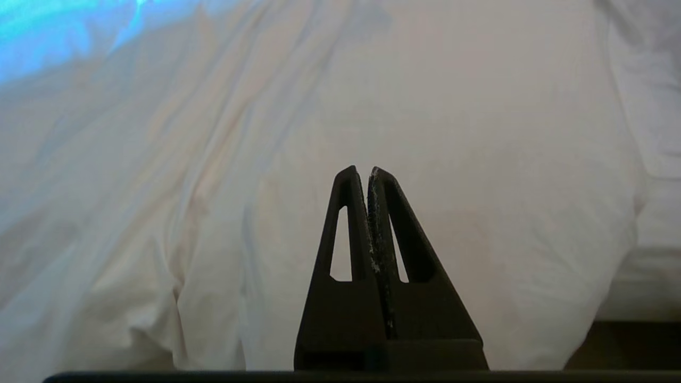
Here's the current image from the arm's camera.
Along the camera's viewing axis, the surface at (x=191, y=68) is 51.2 centimetres out.
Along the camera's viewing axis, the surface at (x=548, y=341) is 32.3 centimetres out.
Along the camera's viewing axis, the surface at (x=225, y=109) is 44.9 centimetres out.
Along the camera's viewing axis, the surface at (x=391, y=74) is 37.1 centimetres out.
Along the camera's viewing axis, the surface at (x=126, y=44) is 59.9 centimetres out.
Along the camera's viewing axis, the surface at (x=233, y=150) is 41.8 centimetres out.
